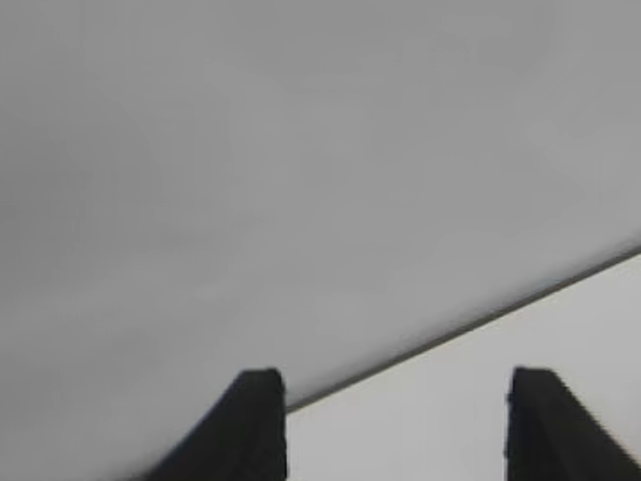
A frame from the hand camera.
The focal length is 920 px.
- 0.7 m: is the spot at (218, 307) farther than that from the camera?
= no
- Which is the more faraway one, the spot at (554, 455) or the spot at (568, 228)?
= spot at (568, 228)
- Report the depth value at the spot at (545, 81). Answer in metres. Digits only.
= 0.38
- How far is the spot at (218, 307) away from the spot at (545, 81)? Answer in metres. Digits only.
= 0.16
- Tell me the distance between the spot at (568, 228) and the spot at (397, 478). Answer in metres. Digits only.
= 0.15
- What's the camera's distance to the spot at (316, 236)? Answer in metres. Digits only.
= 0.39
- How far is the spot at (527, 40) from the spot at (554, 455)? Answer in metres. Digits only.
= 0.28
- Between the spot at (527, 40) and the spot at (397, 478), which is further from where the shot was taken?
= spot at (397, 478)
